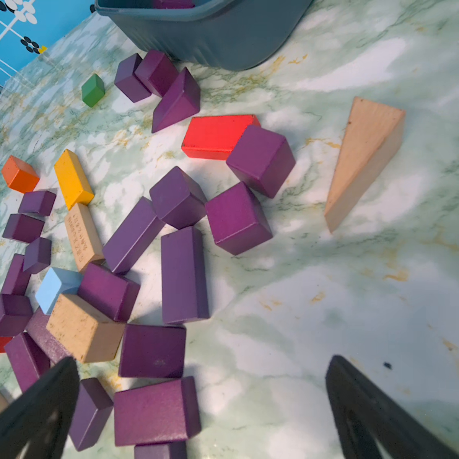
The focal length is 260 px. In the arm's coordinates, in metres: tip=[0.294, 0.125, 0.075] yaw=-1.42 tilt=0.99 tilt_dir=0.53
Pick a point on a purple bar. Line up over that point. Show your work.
Purple bar: at (141, 225)
Spot straight below the gripper: (253, 363)
Offset right in the image ~ -0.082 m
Offset up in the image ~ 0.093 m
Image right, in the arm's axes = (cos(yaw), sin(yaw)) = (cos(-1.42), sin(-1.42)) = (0.150, -0.989)
Image up, in the arm's axes = (-sin(yaw), cos(yaw)) = (0.989, 0.150)
Move = offset right * image right + offset up * image up = -0.082 * (0.150, -0.989) + 0.093 * (0.989, 0.150) = (0.080, 0.095) m
Target = tip + move = (0.294, 0.125) + (0.080, 0.095) = (0.374, 0.220) m
Distance to move = sqrt(0.080**2 + 0.095**2) = 0.124 m
Already lined up (within 0.02 m)? 0.124 >= 0.02, so no
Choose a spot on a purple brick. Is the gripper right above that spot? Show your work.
Purple brick: at (238, 222)
Spot straight below the gripper: (253, 363)
Offset right in the image ~ 0.008 m, ignoring height (the point only appears left of the landing spot because of the viewpoint)
Offset up in the image ~ 0.070 m
Image right, in the arm's axes = (cos(yaw), sin(yaw)) = (cos(-1.42), sin(-1.42)) = (0.150, -0.989)
Image up, in the arm's axes = (-sin(yaw), cos(yaw)) = (0.989, 0.150)
Move = offset right * image right + offset up * image up = 0.008 * (0.150, -0.989) + 0.070 * (0.989, 0.150) = (0.070, 0.003) m
Target = tip + move = (0.294, 0.125) + (0.070, 0.003) = (0.364, 0.128) m
Distance to move = sqrt(0.070**2 + 0.003**2) = 0.070 m
Lined up (within 0.02 m)? 0.070 >= 0.02, so no
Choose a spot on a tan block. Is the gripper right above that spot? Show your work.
Tan block: at (90, 335)
Spot straight below the gripper: (253, 363)
Offset right in the image ~ -0.108 m
Offset up in the image ~ 0.014 m
Image right, in the arm's axes = (cos(yaw), sin(yaw)) = (cos(-1.42), sin(-1.42)) = (0.150, -0.989)
Image up, in the arm's axes = (-sin(yaw), cos(yaw)) = (0.989, 0.150)
Move = offset right * image right + offset up * image up = -0.108 * (0.150, -0.989) + 0.014 * (0.989, 0.150) = (-0.002, 0.109) m
Target = tip + move = (0.294, 0.125) + (-0.002, 0.109) = (0.292, 0.234) m
Distance to move = sqrt((-0.002)**2 + 0.109**2) = 0.109 m
Lined up (within 0.02 m)? 0.109 >= 0.02, so no
